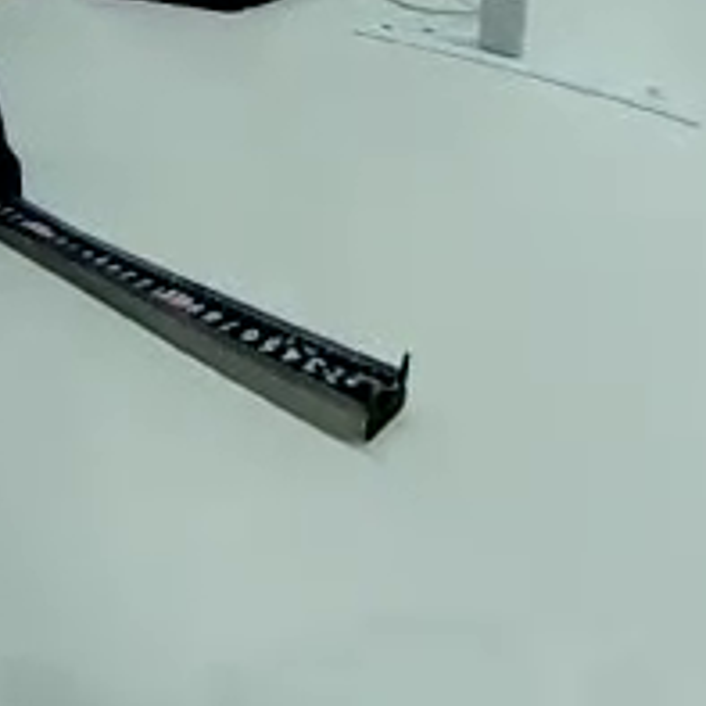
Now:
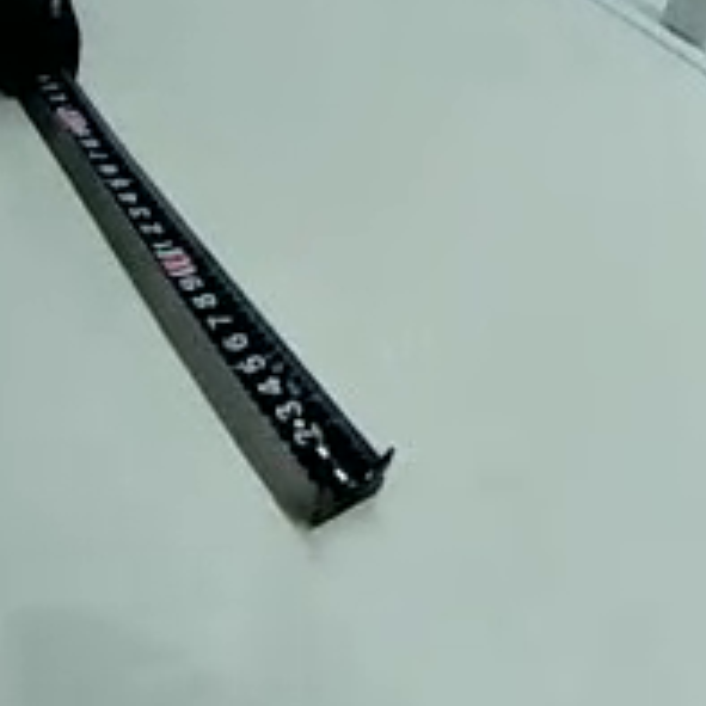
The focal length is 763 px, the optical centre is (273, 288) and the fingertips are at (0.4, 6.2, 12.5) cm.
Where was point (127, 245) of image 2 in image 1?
[121, 301]
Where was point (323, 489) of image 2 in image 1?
[368, 410]
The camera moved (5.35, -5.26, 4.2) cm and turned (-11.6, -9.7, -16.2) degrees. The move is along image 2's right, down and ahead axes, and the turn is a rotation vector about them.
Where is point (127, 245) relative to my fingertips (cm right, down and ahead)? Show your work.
Same point in image 1: (121, 301)
Lens distortion: small
Without the rotation = (121, 301) rotated by (11.6, 9.7, 16.2) degrees = (273, 123)
Shift in x = 273 - 127 = 146 px
Pixels from centre = 273 - 273 = 0 px
Depth = (focal length · move right - pixels from centre · move ahead) / shift = (763 · 5.35 - 0 · 4.2) / 146 = (4082.05 - 0) / 146 = 4082.05 / 146 = 28.0 cm
Right of the camera = (x - centre x) · depth / focal length = (127 - 273) · 28.0 / 763 = -5.4 cm
Down from the camera = (y - centre y) · depth / focal length = (245 - 288) · 28.0 / 763 = -1.6 cm
Offset = (right, down, depth) - fingertips = (-5.4, -1.6, 28.0) - (0.4, 6.2, 12.5) = (-5.8, -7.8, 15.5) cm
Between the fingers? no
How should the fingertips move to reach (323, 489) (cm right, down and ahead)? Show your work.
Same point in image 1: (368, 410)
Lens distortion: small
Without the rotation = (368, 410) rotated by (11.6, 9.7, 16.2) degrees = (482, 298)
Shift in y = 298 - 489 = -191 px
Pixels from centre = 298 - 288 = 10 px
Depth = (focal length · move down - pixels from centre · move ahead) / shift = (763 · (-5.26) - 10 · 4.2) / (-191) = (-4013.38 - 42) / (-191) = -4055.38 / (-191) = 21.2 cm
Right of the camera = (x - centre x) · depth / focal length = (323 - 273) · 21.2 / 763 = 1.4 cm
Down from the camera = (y - centre y) · depth / focal length = (489 - 288) · 21.2 / 763 = 5.6 cm
Offset = (right, down, depth) - fingertips = (1.4, 5.6, 21.2) - (0.4, 6.2, 12.5) = (1.0, -0.6, 8.7) cm
Between the fingers? no
